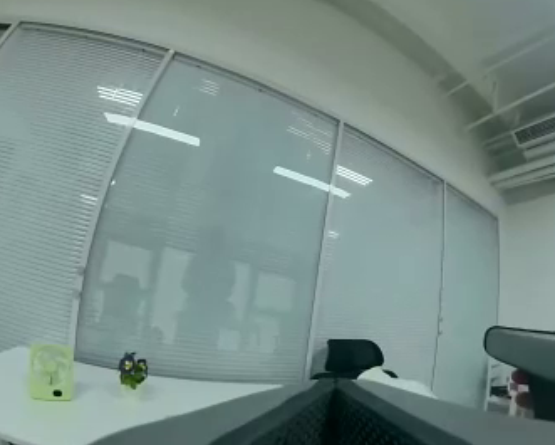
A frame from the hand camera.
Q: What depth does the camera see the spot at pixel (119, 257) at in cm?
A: 101 cm, roughly.
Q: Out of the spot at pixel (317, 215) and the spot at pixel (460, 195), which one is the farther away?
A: Probably the spot at pixel (460, 195).
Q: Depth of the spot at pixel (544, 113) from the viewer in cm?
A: I'd say 167 cm.
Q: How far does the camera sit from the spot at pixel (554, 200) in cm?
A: 168 cm or so.
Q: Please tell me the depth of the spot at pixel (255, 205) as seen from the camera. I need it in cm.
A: The depth is 126 cm.
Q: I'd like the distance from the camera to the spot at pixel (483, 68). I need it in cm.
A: The spot at pixel (483, 68) sits about 163 cm away.
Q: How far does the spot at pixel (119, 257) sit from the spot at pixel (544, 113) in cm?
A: 368 cm or so.
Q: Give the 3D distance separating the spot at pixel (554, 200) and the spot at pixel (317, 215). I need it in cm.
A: I get 266 cm.
